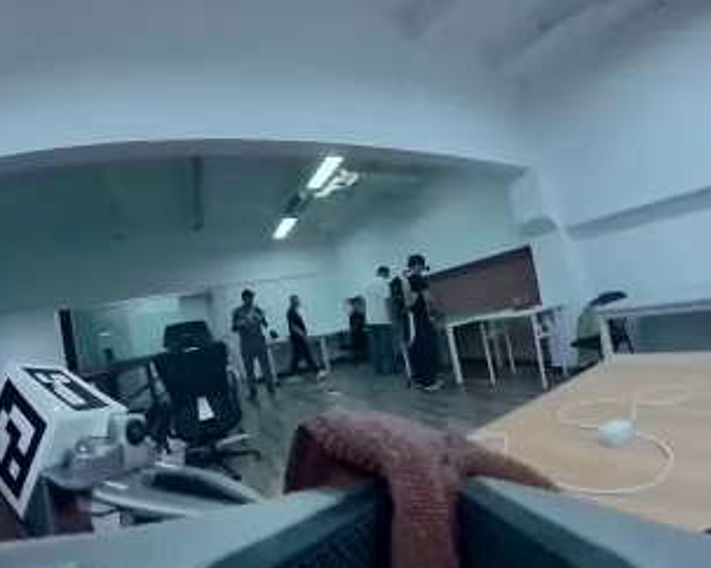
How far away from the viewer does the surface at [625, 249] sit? approximately 2.51 m
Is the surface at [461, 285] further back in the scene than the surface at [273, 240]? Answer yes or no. no
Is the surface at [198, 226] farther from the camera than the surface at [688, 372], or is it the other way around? the surface at [198, 226]
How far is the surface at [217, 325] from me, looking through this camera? approximately 5.61 m
